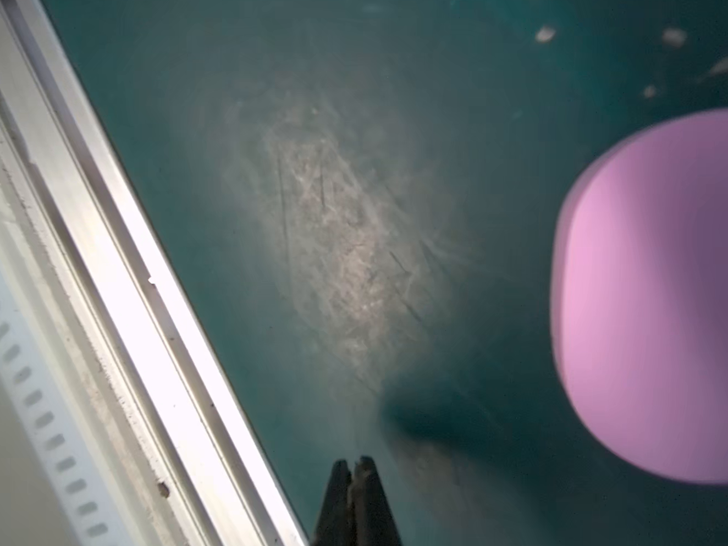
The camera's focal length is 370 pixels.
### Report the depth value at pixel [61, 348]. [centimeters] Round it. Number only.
16

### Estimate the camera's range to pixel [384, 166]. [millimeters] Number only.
100

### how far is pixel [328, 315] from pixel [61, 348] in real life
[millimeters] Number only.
131

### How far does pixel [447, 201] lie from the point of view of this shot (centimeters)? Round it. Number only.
10

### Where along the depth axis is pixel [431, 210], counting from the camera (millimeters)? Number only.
99

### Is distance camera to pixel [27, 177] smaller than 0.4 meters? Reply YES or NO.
YES.

